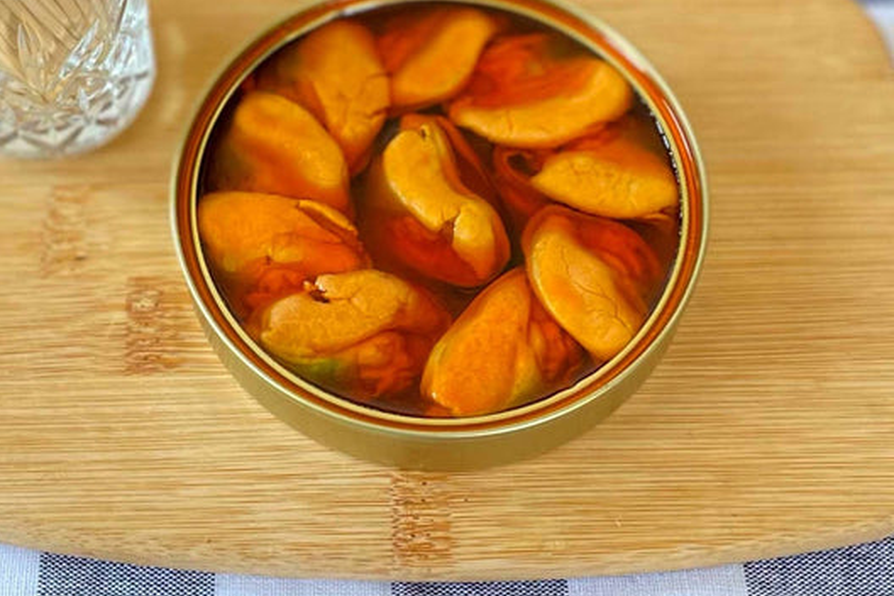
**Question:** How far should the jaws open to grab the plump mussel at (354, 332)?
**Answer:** approximately 2.2 centimetres

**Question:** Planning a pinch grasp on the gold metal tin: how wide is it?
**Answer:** approximately 9.2 centimetres

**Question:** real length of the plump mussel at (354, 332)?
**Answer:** approximately 3.4 centimetres

